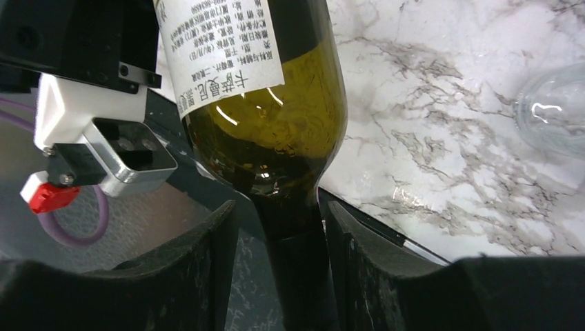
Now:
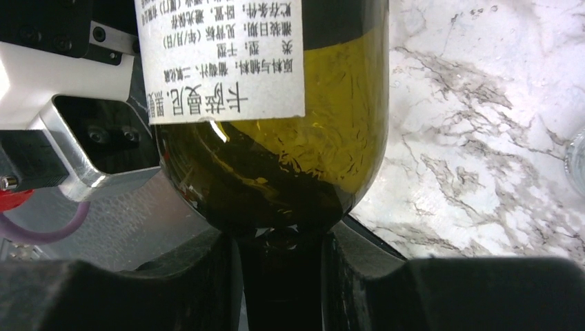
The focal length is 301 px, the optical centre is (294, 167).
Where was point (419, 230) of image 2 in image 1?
[399, 200]
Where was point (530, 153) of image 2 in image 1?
[485, 115]
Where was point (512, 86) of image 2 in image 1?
[460, 59]
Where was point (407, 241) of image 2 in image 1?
[390, 212]
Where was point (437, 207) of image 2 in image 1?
[413, 176]
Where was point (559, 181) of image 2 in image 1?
[512, 137]
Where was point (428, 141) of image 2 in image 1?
[396, 117]
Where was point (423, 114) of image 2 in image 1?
[387, 93]
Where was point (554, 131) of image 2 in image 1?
[501, 93]
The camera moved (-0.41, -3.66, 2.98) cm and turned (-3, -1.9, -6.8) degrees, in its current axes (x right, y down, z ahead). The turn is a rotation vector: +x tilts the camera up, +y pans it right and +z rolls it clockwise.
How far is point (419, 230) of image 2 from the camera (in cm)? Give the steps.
Same point in image 1: (399, 200)
Lens distortion: small
Without the rotation = (399, 200) rotated by (3, 1.9, 6.8) degrees = (406, 197)
Shift in y = 197 - 230 = -33 px
Pixels from centre = 197 - 167 = 30 px
Depth = (focal length · move down - pixels from centre · move ahead) / shift = (301 · (-3.66) - 30 · 2.98) / (-33) = (-1101.66 - 89.4) / (-33) = -1191.06 / (-33) = 36.1 cm
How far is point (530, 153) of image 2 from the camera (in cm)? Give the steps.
Same point in image 1: (485, 115)
Lens distortion: small
Without the rotation = (485, 115) rotated by (3, 1.9, 6.8) degrees = (507, 122)
Shift in y = 122 - 153 = -31 px
Pixels from centre = 122 - 167 = -45 px
Depth = (focal length · move down - pixels from centre · move ahead) / shift = (301 · (-3.66) - (-45) · 2.98) / (-31) = (-1101.66 - (-134.1)) / (-31) = -967.56 / (-31) = 31.2 cm
